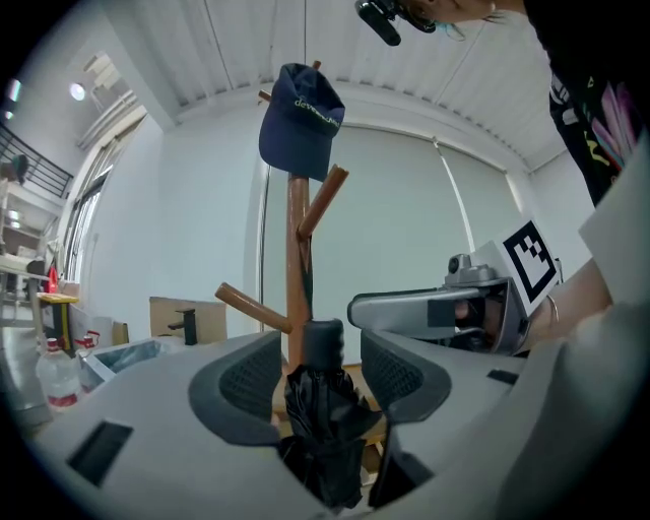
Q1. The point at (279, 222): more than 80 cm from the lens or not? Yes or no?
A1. Yes.

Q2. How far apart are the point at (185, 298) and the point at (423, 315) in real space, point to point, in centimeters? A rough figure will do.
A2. Looks like 106 cm.

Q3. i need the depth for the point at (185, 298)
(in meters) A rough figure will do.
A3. Approximately 0.68 m.

